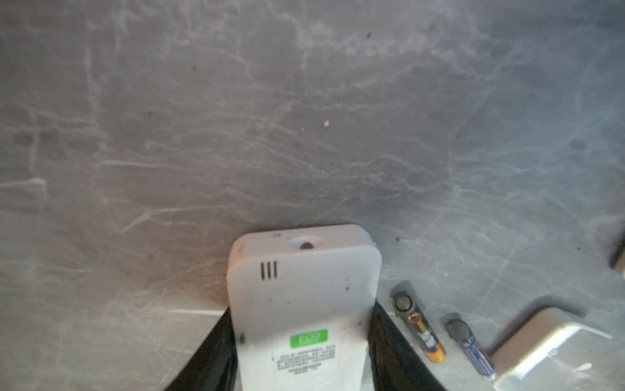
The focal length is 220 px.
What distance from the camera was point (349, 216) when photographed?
8.9 centimetres

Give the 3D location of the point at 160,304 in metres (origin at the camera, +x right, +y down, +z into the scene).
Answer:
(-0.065, 0.048, 0.099)

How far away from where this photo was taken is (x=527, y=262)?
10.4 cm

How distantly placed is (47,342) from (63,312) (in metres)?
0.02

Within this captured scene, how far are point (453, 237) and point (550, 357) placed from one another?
12.3cm

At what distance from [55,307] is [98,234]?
1.79 inches

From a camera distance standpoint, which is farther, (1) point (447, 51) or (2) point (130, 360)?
(2) point (130, 360)

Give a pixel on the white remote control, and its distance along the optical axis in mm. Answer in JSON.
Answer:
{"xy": [305, 297], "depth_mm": 78}

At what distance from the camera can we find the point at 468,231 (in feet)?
0.31

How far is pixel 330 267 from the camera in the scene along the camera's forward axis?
0.08 meters

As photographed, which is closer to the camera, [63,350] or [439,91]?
[439,91]

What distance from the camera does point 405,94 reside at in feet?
0.24

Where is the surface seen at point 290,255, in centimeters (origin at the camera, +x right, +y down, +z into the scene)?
(-0.5, 2.0, 7.2)

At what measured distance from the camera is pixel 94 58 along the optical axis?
0.208ft

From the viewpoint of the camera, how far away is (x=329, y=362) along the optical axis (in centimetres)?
9.2

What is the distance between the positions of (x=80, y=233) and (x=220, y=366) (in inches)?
2.80

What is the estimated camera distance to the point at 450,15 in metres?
0.07
